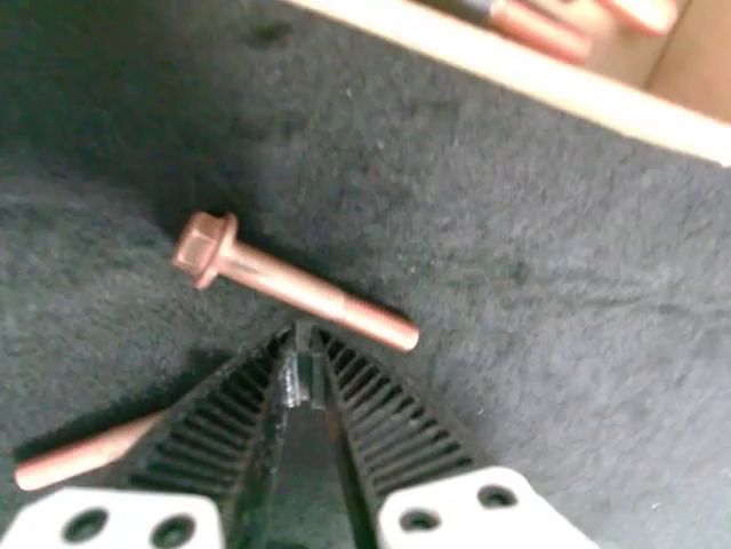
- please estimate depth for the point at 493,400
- 16.7 cm
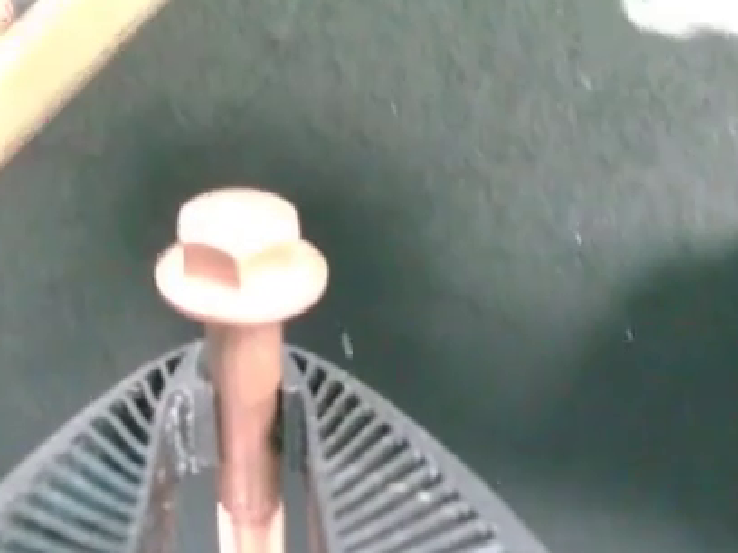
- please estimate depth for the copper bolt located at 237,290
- 10.6 cm
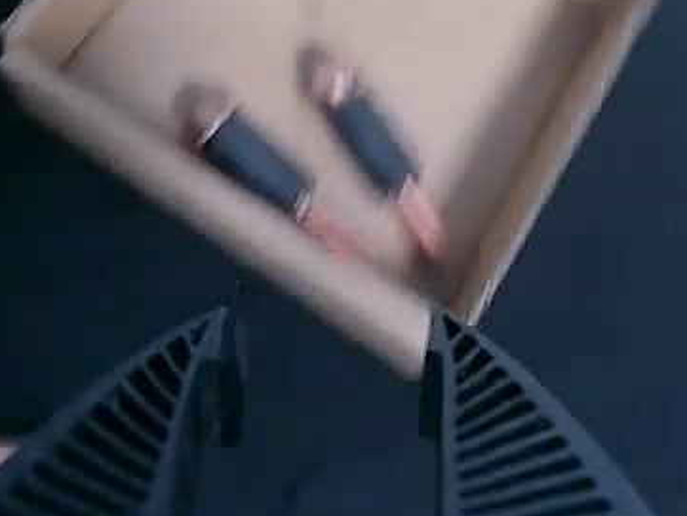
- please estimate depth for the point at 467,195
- 29.6 cm
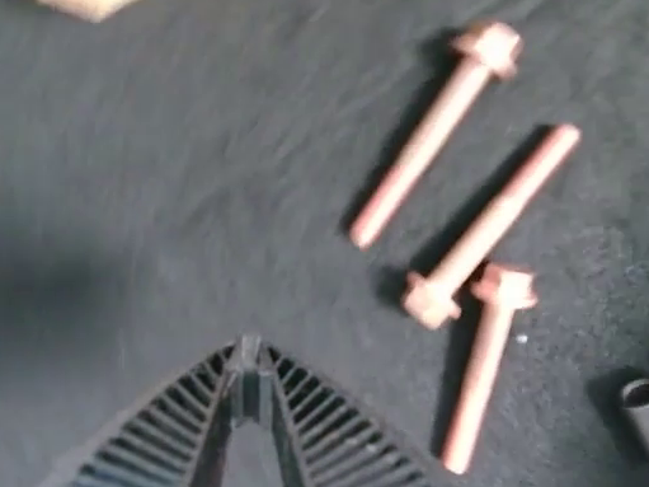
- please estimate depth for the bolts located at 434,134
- 17.8 cm
